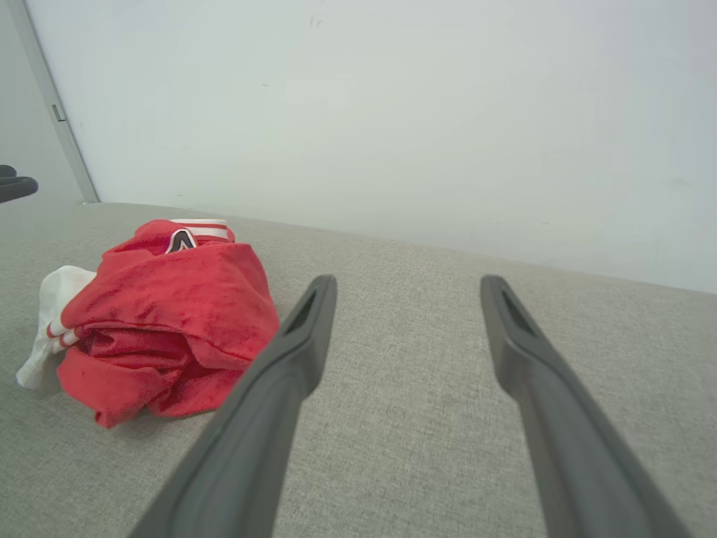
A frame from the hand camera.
depth to the spot at <668, 462>:
17.9 cm
the garment seen at <158, 322> camera range:
21.7 cm
estimated depth of the spot at <81, 345>:
23.0 cm
